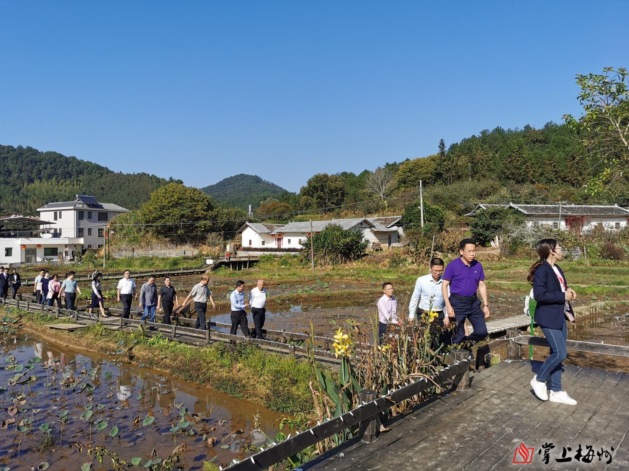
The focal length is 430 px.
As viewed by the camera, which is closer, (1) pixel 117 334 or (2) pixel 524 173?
(1) pixel 117 334

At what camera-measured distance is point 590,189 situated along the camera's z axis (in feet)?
23.8

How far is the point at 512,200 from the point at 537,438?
2014 inches

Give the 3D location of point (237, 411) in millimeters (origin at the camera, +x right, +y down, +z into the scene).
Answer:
(-1456, 3338, 8117)

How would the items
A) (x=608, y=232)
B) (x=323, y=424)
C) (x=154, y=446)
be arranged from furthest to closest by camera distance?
1. (x=608, y=232)
2. (x=154, y=446)
3. (x=323, y=424)

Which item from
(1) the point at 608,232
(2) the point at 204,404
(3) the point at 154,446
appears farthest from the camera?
(1) the point at 608,232

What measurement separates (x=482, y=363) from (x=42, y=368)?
10.6 m

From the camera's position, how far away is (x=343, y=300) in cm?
2302

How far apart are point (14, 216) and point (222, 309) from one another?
60.0 metres

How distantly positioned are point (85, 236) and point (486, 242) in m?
49.0

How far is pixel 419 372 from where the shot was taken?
16.0ft

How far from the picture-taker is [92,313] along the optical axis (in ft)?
53.4

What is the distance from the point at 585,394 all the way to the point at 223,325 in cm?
1114

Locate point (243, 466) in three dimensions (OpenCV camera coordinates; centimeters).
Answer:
(-50, 164, 303)

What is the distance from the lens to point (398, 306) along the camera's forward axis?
34.4 ft

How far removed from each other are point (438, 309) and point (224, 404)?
4.68m

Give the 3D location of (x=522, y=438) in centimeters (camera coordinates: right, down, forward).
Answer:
(191, 186, 393)

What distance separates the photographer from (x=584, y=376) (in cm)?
585

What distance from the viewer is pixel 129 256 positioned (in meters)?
47.4

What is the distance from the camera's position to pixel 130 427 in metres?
7.33

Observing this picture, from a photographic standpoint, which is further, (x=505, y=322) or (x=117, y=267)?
(x=117, y=267)

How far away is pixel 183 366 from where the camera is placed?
1032 centimetres

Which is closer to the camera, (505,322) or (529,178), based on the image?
(505,322)
